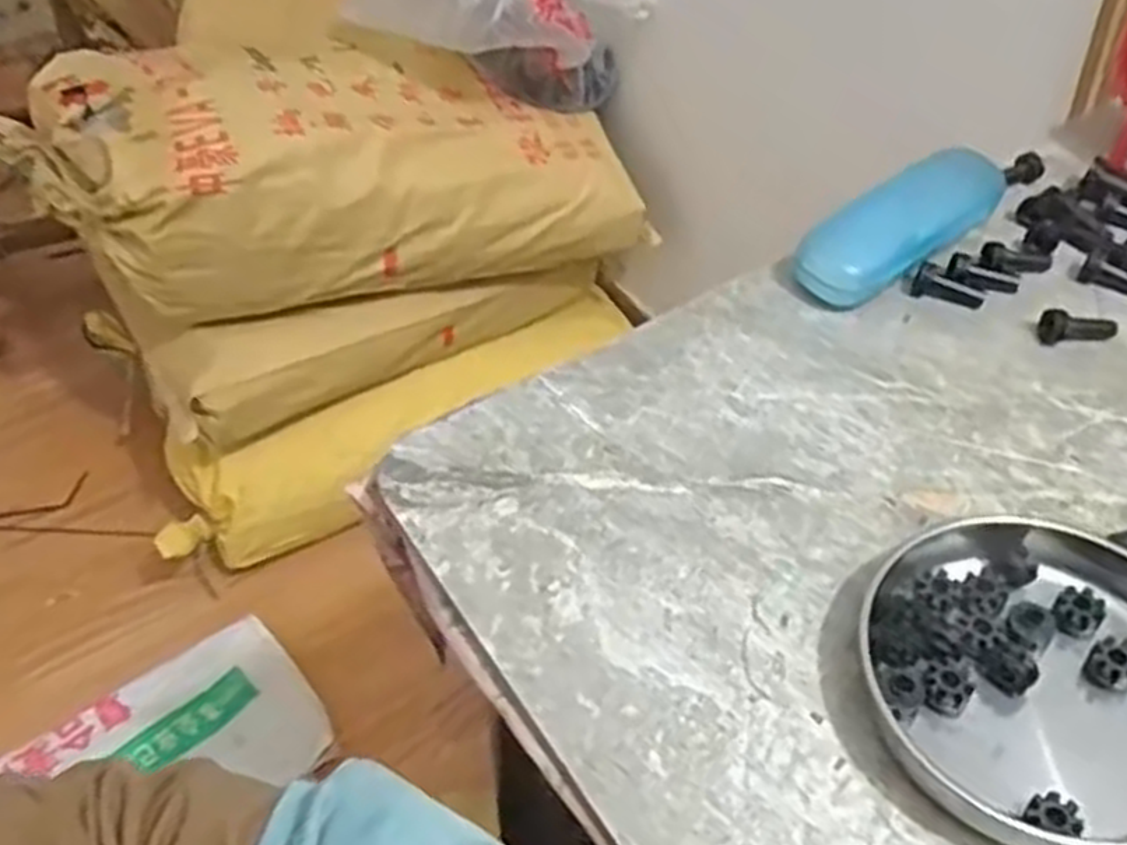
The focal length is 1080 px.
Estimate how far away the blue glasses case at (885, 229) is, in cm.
60.7
